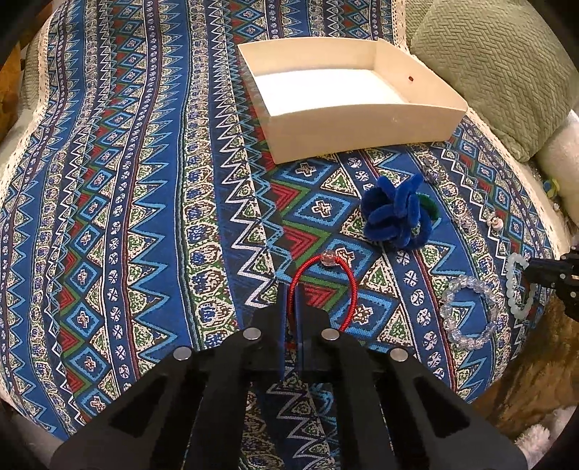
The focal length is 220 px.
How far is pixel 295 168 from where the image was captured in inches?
6.52

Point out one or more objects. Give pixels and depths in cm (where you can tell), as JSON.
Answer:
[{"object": "open white box", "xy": [362, 130], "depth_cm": 15.2}, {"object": "blue pipe-cleaner flower", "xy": [394, 213], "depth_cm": 11.2}, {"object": "red cord bracelet", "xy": [349, 286]}, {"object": "clear crystal bracelet", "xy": [470, 315]}, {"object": "pale bracelet", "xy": [511, 289]}]

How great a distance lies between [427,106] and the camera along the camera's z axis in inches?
5.34

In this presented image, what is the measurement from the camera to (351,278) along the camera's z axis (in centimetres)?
12.8

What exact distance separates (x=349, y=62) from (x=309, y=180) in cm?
22.9

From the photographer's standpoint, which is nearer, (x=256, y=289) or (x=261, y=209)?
(x=256, y=289)

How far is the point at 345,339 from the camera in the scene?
0.072m

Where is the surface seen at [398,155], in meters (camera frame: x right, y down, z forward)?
(0.099, -0.073, 0.175)

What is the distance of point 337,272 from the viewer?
132 millimetres

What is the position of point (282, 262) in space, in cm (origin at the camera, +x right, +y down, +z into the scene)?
(-0.4, 1.6, 13.5)

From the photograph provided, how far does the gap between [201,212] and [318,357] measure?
125mm

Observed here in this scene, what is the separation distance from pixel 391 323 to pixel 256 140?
175mm

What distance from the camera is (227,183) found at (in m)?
0.160

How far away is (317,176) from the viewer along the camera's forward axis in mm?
162

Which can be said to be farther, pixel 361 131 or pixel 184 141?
pixel 184 141

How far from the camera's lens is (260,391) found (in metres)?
0.103

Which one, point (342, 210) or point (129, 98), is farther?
point (129, 98)

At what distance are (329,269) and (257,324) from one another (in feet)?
0.213
